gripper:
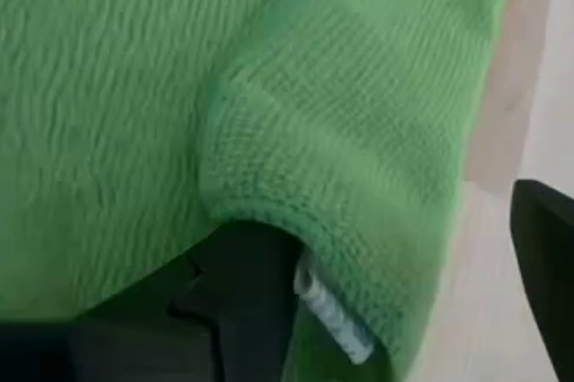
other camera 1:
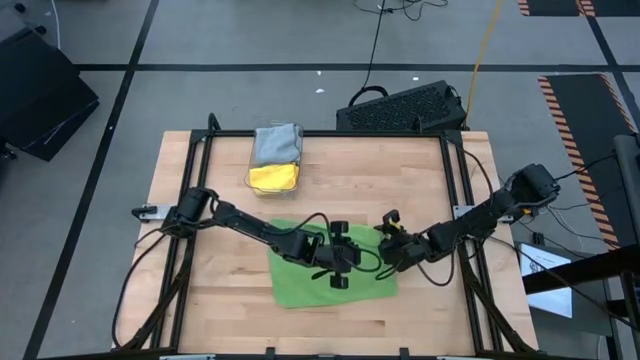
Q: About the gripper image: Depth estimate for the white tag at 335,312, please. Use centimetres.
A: Around 10.1 cm.
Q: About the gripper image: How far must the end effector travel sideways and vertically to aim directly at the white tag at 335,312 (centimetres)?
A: I'd say 1.3 cm to the left and 1.4 cm down.
